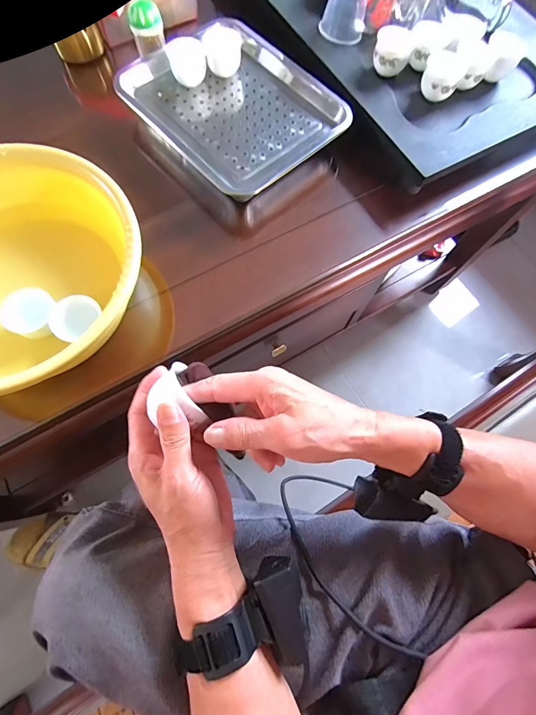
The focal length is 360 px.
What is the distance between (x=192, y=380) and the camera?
318mm

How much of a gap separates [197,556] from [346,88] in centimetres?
62.4

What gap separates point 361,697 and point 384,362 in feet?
2.63

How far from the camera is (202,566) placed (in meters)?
0.27

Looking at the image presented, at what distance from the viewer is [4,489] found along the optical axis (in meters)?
0.71

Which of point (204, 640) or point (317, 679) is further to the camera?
point (317, 679)

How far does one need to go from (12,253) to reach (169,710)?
1.611ft

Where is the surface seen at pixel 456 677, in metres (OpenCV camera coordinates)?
(0.142, 0.241, 0.271)

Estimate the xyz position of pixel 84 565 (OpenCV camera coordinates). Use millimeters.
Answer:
(-152, 173, 298)

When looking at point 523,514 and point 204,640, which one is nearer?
point 204,640

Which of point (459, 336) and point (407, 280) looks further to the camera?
point (459, 336)

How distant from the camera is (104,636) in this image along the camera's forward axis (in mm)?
279

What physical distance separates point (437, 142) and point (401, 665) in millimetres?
603

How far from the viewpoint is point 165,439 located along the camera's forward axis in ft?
0.90

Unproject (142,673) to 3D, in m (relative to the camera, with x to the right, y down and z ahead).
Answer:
(-0.097, 0.244, 0.277)

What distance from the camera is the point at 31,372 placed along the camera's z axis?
35.6 centimetres

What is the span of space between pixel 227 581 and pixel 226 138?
0.55m

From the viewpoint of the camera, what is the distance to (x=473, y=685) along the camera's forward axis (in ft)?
0.87

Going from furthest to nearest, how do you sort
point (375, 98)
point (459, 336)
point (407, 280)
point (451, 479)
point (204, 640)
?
point (459, 336) → point (407, 280) → point (375, 98) → point (451, 479) → point (204, 640)

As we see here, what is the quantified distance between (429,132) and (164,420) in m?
0.53

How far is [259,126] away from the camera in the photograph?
530 millimetres

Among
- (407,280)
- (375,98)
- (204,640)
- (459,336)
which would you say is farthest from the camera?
(459,336)

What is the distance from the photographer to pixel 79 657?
28.0 centimetres
